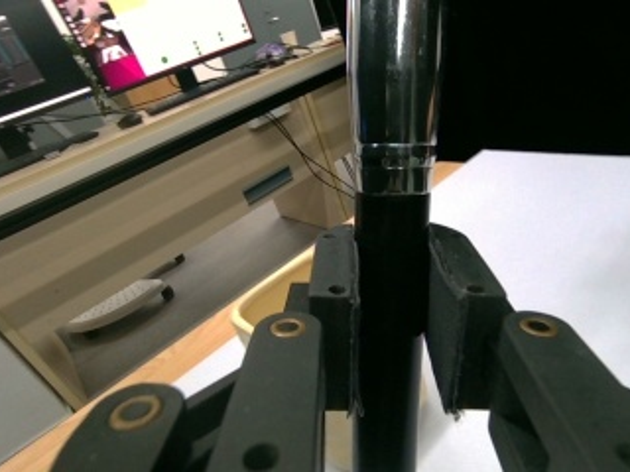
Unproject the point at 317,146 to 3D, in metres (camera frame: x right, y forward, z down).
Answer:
(0.014, 1.696, -0.355)

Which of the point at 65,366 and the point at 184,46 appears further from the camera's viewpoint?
the point at 184,46

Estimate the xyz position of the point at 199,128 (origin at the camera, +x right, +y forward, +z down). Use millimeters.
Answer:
(-287, 1095, -270)

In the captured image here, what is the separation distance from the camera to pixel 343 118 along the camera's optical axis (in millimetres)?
1733

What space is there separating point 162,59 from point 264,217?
3.205 ft

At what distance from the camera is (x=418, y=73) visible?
0.258 feet

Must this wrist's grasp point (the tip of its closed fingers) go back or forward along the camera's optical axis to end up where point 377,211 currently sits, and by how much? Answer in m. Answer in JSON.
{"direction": "back", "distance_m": 0.029}

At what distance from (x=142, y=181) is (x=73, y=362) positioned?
2.865 ft

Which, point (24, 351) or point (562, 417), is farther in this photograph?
point (24, 351)

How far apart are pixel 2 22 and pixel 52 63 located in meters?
0.15

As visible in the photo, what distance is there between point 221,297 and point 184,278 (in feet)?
1.19

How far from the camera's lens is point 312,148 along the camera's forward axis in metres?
1.68

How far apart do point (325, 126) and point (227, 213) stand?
0.52m

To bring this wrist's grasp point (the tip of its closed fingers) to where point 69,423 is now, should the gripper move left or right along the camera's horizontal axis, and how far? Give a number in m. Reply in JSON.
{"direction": "left", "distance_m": 0.262}

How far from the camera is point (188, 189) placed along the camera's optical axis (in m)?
1.44

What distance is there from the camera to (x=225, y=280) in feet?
6.25

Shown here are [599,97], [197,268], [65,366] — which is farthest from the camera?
[197,268]

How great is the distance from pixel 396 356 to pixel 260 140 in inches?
59.78

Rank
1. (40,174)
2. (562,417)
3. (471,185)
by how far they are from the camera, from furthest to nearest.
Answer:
(40,174) > (471,185) > (562,417)

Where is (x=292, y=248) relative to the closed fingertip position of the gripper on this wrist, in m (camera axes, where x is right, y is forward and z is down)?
(-0.116, 1.831, 0.050)

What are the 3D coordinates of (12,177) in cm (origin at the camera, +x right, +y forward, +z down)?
(-83.7, 124.1, -16.2)

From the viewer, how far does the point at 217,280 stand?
1929 millimetres

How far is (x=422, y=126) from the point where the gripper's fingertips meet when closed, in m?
0.04

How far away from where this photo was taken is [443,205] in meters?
0.52

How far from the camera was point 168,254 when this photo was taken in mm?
1463

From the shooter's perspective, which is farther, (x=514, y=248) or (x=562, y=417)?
(x=514, y=248)

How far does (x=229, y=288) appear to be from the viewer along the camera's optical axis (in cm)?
182.4
